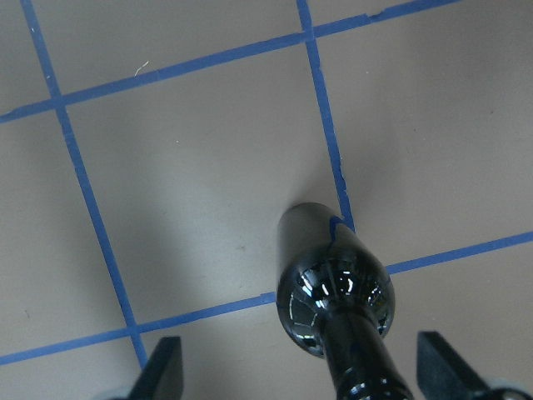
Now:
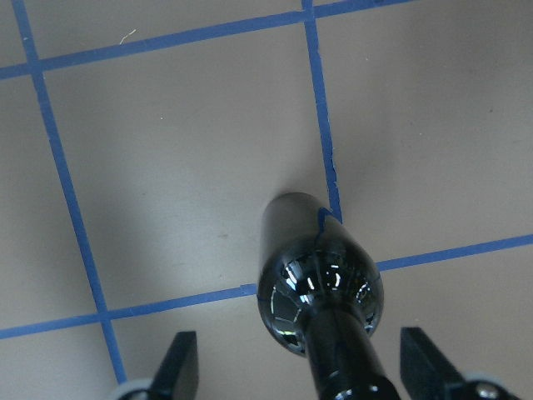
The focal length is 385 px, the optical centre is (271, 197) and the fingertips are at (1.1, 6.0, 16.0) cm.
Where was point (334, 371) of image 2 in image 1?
[349, 368]
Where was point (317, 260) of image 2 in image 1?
[330, 267]
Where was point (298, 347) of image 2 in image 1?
[317, 349]
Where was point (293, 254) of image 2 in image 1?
[307, 263]
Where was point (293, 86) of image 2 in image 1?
[299, 102]
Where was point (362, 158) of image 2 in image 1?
[369, 166]
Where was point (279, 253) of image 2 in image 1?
[294, 262]
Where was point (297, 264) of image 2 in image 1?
[312, 272]
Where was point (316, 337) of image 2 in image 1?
[332, 339]
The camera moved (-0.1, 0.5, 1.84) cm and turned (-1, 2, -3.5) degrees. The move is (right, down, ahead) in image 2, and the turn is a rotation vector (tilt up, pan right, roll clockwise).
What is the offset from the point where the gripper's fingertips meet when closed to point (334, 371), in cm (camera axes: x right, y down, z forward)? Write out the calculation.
In image 1: (349, 368)
Lens distortion: small
With the camera's turn undone = (349, 368) rotated by (1, -2, 3.5) degrees = (324, 363)
Shift in x = 324 - 334 = -10 px
Pixels from centre = 324 - 271 = 53 px
Depth = (focal length × move right - pixels from centre × move ahead) / shift = (385 × (-0.1) - 53 × 1.84) / (-10) = (-38.5 - 97.52) / (-10) = -136.02 / (-10) = 13.6 cm
Right of the camera = (x - centre x) × depth / focal length = (334 - 271) × 13.6 / 385 = 2.2 cm
Down from the camera = (y - centre y) × depth / focal length = (371 - 197) × 13.6 / 385 = 6.1 cm
From the fingertips = (right, down, depth) - fingertips = (2.2, 6.1, 13.6) - (1.1, 6.0, 16.0) = (1.1, 0.1, -2.4) cm
Would closing now pinch that exact spot? yes
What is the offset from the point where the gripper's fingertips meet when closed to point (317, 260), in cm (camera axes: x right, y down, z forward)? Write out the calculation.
In image 1: (330, 267)
Lens distortion: small
With the camera's turn undone = (330, 267) rotated by (1, -2, 3.5) degrees = (312, 263)
Shift in x = 312 - 317 = -5 px, too small to triangulate
Depth by eye ≈ 20.0 cm
Right of the camera = (x - centre x) × depth / focal length = (317 - 271) × 20.0 / 385 = 2.4 cm
Down from the camera = (y - centre y) × depth / focal length = (260 - 197) × 20.0 / 385 = 3.3 cm
From the fingertips = (right, down, depth) - fingertips = (2.4, 3.3, 20.0) - (1.1, 6.0, 16.0) = (1.3, -2.7, 4.0) cm
Would closing now pinch that exact spot? no
